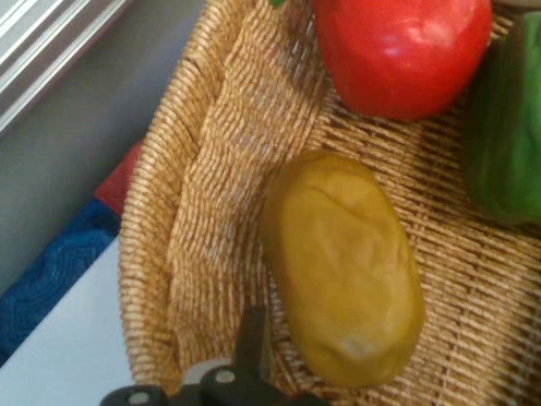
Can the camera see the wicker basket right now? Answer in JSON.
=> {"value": true}
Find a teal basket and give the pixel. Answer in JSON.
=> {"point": null}
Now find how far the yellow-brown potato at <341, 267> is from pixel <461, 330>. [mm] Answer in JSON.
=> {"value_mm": 78}
